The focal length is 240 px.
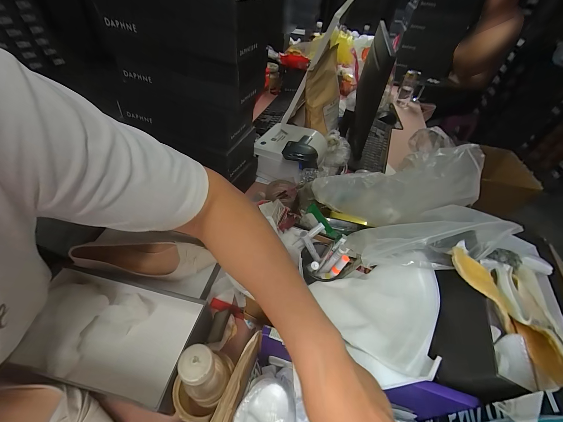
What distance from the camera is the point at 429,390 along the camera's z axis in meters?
0.32

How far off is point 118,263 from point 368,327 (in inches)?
18.66

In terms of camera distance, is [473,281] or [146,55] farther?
[146,55]

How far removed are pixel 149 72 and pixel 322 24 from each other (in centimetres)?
183.2

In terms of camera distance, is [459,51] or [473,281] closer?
[473,281]

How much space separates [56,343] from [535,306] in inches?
28.34

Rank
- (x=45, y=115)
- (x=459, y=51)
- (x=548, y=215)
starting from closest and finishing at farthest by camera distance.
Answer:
(x=45, y=115)
(x=548, y=215)
(x=459, y=51)

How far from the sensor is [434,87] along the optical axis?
140.6 centimetres

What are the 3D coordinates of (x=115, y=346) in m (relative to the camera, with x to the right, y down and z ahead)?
(-0.299, 0.244, 0.439)

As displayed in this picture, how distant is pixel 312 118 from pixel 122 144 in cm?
74.7

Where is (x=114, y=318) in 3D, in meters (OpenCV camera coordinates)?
(-0.306, 0.197, 0.446)

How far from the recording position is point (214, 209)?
0.894 ft

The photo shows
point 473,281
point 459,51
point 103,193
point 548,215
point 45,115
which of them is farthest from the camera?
point 459,51

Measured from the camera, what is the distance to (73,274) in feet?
1.53

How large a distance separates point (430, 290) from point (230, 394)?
34.0 cm

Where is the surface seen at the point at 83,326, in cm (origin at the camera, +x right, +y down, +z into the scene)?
(-33.5, 19.7, 41.3)

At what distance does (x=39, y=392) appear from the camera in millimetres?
372

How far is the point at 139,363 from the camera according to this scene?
1.418 feet

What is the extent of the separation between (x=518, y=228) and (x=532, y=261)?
12.8cm

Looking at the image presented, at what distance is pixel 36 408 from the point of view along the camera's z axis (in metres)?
0.36

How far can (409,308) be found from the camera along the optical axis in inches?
15.28

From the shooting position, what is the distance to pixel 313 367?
205 millimetres

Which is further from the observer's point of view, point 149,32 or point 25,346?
point 149,32
